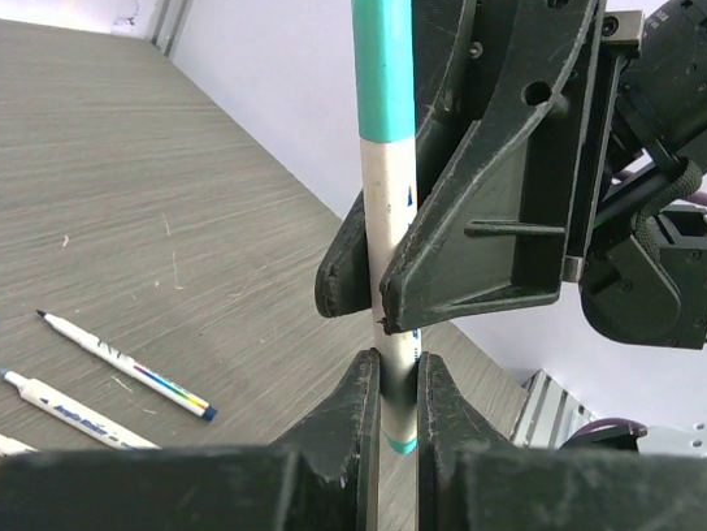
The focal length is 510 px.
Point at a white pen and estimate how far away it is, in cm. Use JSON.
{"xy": [70, 331], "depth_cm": 33.8}
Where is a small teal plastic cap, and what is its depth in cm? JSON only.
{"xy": [406, 445], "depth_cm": 15.3}
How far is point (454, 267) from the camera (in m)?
0.133
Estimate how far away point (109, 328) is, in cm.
36.3
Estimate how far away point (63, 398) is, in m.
0.302
